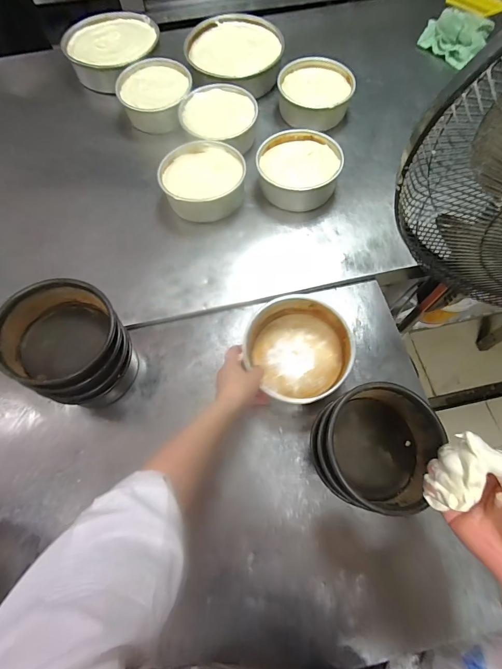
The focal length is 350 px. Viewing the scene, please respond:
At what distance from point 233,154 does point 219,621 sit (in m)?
0.86

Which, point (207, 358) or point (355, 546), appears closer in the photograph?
point (355, 546)

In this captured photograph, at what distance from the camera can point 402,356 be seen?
66.3cm

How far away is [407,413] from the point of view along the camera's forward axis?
1.684ft

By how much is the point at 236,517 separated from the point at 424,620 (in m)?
0.31

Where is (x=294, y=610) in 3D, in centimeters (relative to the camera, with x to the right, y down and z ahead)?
(6.4, 40.8, 51.1)

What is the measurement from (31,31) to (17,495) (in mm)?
2192

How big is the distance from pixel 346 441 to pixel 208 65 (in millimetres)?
974

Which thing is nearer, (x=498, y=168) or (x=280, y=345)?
(x=498, y=168)

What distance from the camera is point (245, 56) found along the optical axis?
0.90 metres

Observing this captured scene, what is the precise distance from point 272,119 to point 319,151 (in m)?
0.26

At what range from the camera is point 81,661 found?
202 mm

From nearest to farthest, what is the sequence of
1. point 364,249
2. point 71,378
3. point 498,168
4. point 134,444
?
1. point 498,168
2. point 71,378
3. point 134,444
4. point 364,249

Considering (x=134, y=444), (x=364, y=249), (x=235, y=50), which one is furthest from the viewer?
(x=235, y=50)

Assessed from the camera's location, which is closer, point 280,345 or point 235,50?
point 280,345

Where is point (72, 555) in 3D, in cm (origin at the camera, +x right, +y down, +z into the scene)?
(-15.0, 18.6, 29.0)

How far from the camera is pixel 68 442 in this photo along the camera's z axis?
23.95 inches

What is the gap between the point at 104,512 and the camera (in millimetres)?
334

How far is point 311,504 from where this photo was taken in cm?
56.3

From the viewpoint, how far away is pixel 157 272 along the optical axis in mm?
765

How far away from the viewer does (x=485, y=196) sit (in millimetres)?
344

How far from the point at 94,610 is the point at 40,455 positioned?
0.45 m

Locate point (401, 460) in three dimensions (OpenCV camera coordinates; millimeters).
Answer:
(226, 188, 517)
